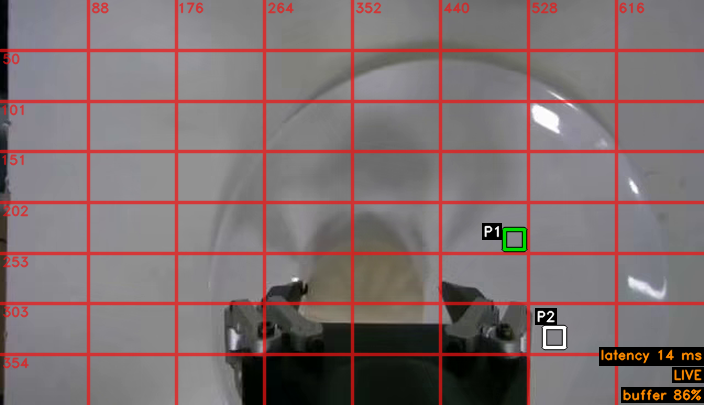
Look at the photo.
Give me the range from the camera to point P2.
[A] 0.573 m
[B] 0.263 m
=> [B]
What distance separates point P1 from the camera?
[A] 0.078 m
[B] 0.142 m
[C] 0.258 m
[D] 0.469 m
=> [C]
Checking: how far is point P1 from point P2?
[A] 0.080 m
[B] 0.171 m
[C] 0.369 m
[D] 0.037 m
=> [A]
